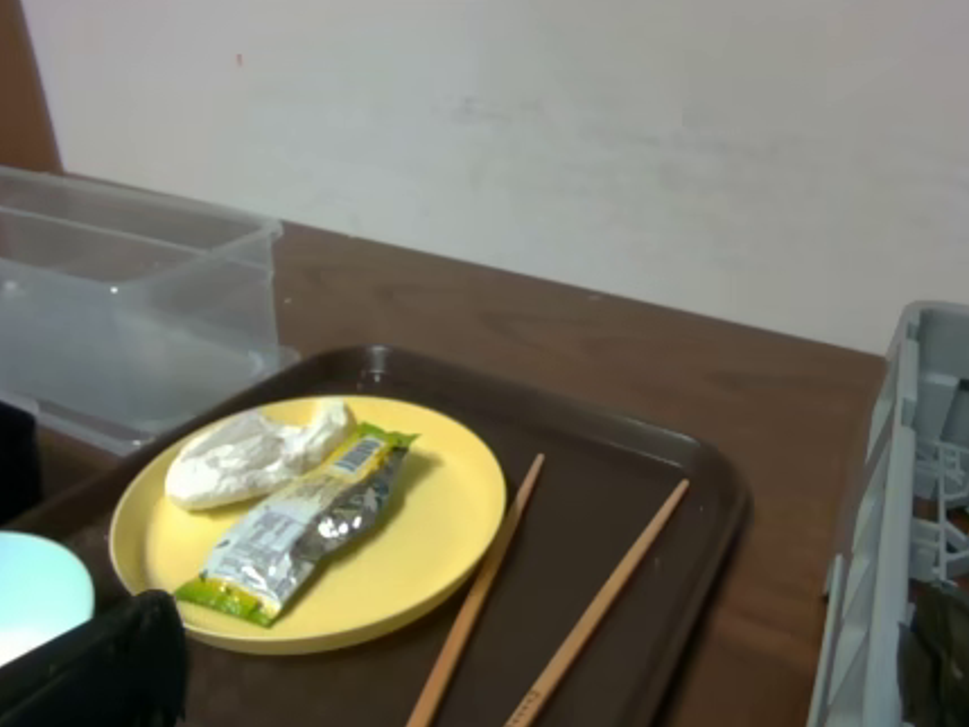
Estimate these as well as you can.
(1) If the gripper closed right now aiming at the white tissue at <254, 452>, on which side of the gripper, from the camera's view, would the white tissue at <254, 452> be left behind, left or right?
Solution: left
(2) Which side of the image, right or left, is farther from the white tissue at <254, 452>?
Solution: right
